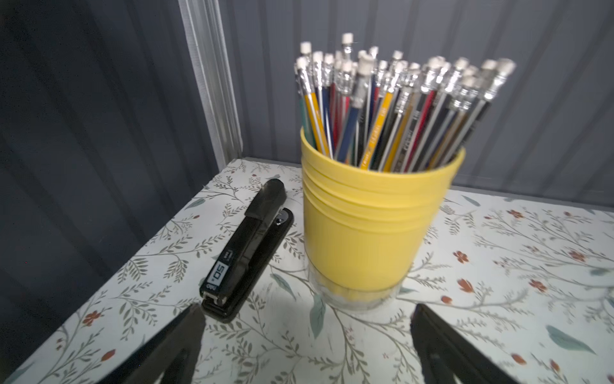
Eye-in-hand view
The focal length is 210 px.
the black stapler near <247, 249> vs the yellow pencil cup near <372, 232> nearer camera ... The yellow pencil cup.
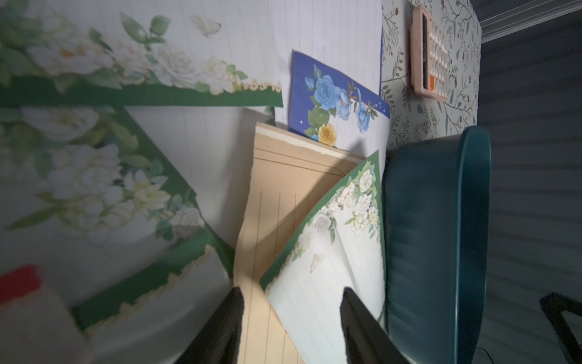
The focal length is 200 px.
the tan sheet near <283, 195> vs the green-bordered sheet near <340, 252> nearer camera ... The tan sheet.
